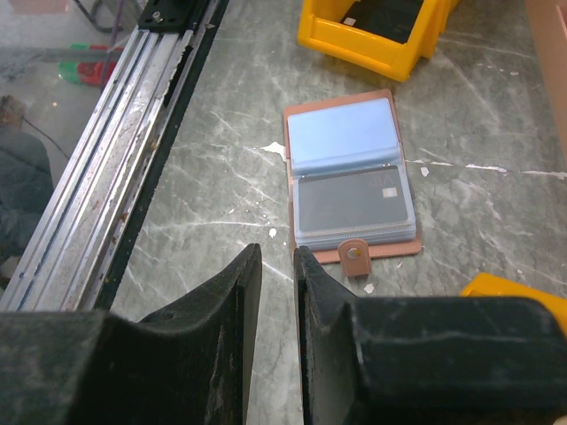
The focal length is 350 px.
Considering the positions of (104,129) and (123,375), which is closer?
(123,375)

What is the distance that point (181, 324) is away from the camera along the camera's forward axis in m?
0.068

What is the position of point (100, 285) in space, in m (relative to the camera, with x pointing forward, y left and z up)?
(0.332, 0.182, -0.073)

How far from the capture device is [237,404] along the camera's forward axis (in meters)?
0.083

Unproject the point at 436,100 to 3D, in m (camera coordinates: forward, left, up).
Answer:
(0.323, -0.136, 0.102)

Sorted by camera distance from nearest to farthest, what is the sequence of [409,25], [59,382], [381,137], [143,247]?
[59,382] → [381,137] → [143,247] → [409,25]

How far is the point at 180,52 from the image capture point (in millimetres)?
421

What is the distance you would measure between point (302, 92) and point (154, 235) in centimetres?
20.6

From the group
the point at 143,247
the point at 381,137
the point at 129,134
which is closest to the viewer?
the point at 381,137

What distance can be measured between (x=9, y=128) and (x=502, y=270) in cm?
100.8

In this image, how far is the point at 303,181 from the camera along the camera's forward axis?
30.7cm

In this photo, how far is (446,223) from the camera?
0.916 ft

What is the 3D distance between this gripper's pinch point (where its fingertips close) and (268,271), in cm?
15.2

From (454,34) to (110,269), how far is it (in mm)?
412

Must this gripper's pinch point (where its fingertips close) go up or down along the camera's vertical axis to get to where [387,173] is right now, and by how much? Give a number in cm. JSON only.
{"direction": "up", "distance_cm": 4.8}

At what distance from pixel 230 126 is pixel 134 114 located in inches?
4.90

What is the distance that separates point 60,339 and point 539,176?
333mm

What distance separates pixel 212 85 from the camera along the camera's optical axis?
1.283 ft

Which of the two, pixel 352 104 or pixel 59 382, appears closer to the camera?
pixel 59 382

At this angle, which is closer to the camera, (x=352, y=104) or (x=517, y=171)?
(x=517, y=171)

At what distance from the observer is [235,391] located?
8.0 cm

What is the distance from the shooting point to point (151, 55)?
43.0 centimetres

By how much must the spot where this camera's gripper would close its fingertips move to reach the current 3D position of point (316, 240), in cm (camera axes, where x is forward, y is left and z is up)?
(12.9, -2.4, -0.7)

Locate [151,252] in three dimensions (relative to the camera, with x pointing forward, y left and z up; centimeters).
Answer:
(32.7, 13.1, -4.0)

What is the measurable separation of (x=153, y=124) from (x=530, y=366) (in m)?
0.413

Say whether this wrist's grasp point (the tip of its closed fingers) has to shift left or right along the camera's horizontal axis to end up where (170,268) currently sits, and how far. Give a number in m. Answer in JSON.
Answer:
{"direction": "left", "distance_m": 0.106}

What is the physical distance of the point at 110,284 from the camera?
1.081 ft
